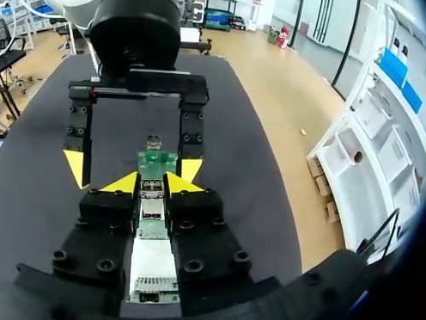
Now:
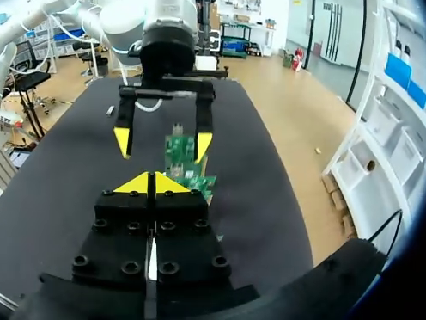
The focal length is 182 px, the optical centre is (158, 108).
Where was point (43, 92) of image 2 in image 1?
[20, 70]
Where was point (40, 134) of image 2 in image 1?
[17, 116]
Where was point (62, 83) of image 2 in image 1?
[39, 59]
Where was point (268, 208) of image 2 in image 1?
[261, 216]
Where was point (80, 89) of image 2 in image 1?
[57, 65]
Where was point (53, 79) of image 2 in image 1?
[30, 56]
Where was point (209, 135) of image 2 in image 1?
[199, 160]
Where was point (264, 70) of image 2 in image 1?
[248, 44]
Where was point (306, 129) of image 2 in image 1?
[291, 108]
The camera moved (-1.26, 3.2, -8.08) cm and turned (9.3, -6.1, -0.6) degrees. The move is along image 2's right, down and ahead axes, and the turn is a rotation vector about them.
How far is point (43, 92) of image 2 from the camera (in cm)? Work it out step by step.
Same point in image 1: (20, 70)
Lens distortion: too large to triangulate
Depth by eye ≈ 255.4 cm
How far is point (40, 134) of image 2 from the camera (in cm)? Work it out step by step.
Same point in image 1: (17, 116)
Lens distortion: too large to triangulate
Depth by eye ≈ 156.2 cm
